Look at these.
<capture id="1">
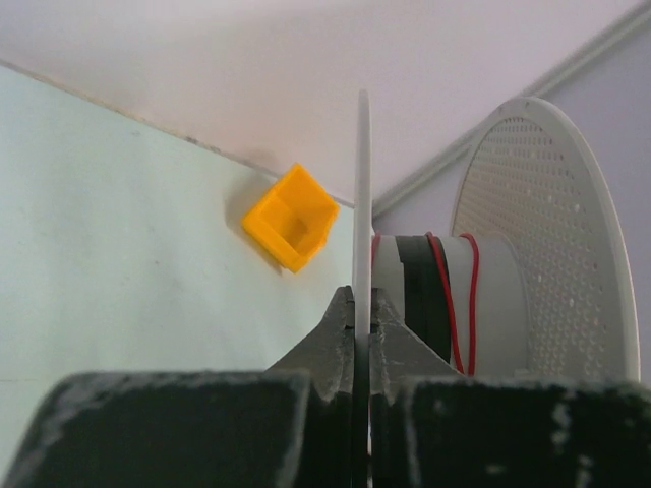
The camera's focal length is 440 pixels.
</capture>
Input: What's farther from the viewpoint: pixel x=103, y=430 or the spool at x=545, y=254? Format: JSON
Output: {"result": "spool at x=545, y=254"}
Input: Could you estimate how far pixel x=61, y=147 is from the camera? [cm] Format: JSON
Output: {"result_cm": 56.4}
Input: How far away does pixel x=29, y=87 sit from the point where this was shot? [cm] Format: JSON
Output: {"result_cm": 58.1}
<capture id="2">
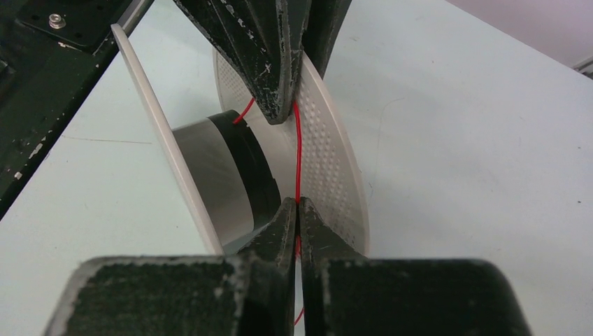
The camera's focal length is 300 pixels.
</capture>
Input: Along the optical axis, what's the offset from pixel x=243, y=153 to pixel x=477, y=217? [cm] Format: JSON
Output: {"result_cm": 19.9}
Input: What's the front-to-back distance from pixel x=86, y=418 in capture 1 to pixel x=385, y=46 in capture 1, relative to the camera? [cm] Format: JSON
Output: {"result_cm": 68.2}
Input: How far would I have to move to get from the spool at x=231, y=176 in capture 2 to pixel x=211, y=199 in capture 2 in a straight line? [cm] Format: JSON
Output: {"result_cm": 1.8}
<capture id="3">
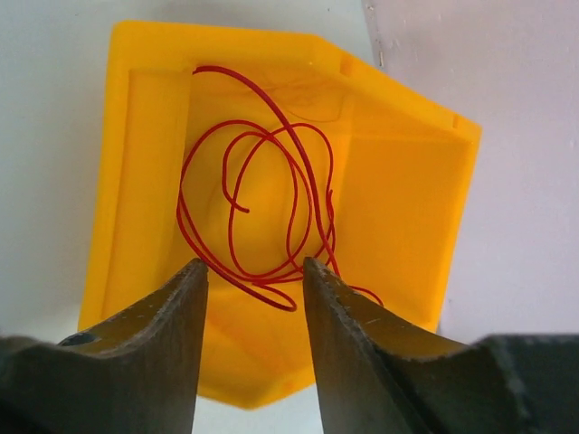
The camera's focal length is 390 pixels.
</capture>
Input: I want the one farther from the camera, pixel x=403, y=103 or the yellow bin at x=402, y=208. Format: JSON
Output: {"result": "yellow bin at x=402, y=208"}
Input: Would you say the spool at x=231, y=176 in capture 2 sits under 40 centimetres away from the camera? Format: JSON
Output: {"result": true}
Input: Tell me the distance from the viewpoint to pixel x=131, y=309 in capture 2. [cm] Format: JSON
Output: {"result_cm": 3.1}
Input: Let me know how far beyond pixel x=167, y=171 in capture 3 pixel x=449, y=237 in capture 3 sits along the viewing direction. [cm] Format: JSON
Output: {"result_cm": 9.3}
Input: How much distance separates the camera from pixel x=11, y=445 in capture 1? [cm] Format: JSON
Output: {"result_cm": 37.1}
